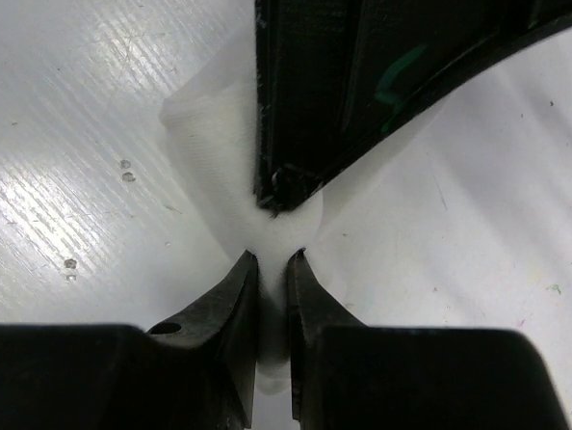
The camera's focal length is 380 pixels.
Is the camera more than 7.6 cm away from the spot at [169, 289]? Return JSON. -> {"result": true}
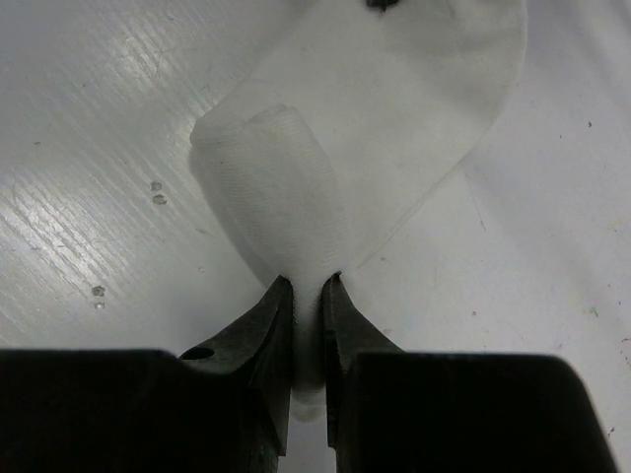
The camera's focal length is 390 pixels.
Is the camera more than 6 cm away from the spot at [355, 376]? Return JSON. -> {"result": false}
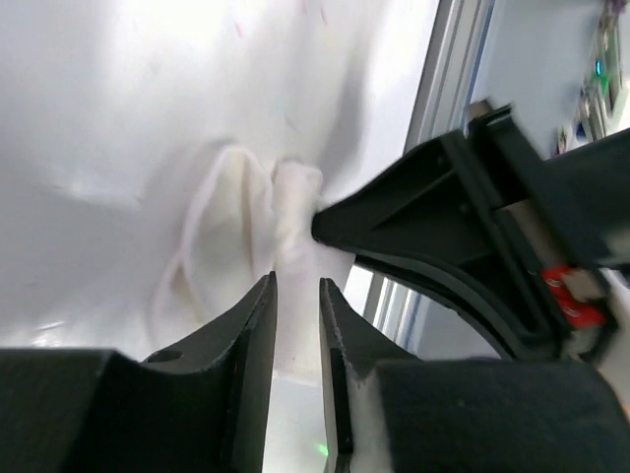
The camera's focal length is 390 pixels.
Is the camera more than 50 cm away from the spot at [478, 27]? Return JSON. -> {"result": false}
